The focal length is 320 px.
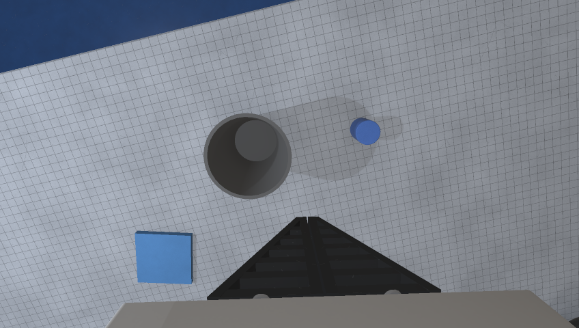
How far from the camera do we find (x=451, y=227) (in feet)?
1.22

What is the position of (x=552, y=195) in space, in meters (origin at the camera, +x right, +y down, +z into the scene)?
(0.304, 0.036, 0.366)

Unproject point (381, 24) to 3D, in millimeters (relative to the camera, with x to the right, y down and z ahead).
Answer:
(92, -140, 317)

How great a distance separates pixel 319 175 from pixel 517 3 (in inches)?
10.33

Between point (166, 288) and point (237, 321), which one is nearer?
point (237, 321)

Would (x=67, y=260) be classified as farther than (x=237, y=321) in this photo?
Yes

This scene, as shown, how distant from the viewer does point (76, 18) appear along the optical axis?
1098mm

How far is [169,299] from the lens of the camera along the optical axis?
38.6 centimetres

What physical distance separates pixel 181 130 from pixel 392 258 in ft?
0.94

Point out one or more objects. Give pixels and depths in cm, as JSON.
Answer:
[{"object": "cylinder", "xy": [365, 130], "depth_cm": 31.4}, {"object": "tile", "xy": [164, 257], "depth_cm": 36.4}, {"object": "cup", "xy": [247, 156], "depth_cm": 34.2}]

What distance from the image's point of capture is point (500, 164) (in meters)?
0.35

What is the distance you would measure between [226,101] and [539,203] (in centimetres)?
37.6

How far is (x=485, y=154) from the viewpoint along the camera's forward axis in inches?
13.86

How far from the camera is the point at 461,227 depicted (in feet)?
1.22

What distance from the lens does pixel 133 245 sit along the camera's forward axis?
36.8 cm

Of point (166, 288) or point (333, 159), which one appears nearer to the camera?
point (333, 159)

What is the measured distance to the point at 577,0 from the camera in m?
0.32

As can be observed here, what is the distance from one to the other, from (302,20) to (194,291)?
13.02 inches
